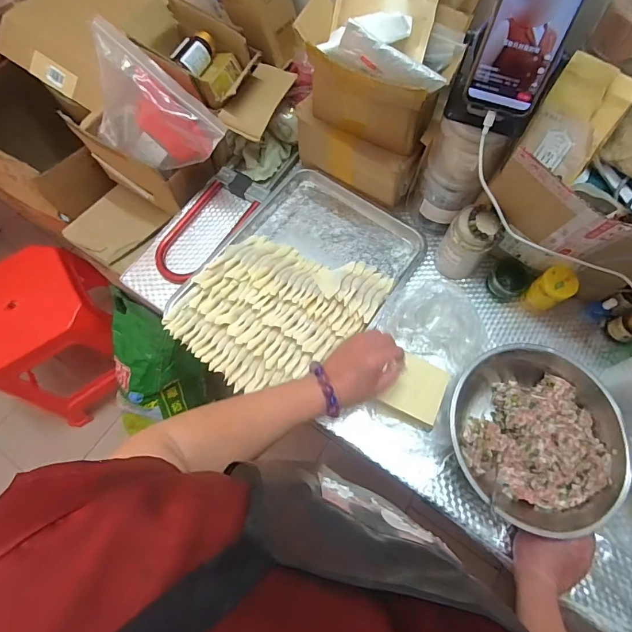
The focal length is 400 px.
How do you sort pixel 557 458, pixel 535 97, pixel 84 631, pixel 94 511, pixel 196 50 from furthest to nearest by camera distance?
1. pixel 196 50
2. pixel 557 458
3. pixel 535 97
4. pixel 94 511
5. pixel 84 631

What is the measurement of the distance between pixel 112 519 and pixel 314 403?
0.287 meters

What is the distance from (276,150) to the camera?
0.771 m

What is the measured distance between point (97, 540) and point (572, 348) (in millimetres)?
704

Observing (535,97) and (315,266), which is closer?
(535,97)

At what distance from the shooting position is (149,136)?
688 mm

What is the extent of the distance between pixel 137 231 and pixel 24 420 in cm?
99.6

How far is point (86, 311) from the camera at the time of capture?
1.057 m

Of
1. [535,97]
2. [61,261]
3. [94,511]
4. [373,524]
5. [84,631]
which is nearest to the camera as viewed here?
[84,631]

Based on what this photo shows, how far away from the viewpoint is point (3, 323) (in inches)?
41.86

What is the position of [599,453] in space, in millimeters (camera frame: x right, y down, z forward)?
(395, 188, 571)

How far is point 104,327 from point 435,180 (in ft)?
2.994

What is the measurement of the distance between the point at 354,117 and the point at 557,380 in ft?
1.630

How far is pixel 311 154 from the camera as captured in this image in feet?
2.436

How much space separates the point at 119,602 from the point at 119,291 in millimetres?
904

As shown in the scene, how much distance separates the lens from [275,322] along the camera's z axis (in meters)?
0.641

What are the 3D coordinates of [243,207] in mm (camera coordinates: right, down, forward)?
(-138, -213, 764)

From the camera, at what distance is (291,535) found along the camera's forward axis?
0.853 feet

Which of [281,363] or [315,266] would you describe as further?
[315,266]

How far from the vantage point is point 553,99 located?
469 mm

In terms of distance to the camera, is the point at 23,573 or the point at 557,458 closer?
the point at 23,573

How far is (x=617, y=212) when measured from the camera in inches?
17.97

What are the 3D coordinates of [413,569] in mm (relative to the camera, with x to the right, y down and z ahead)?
(63, 160, 274)
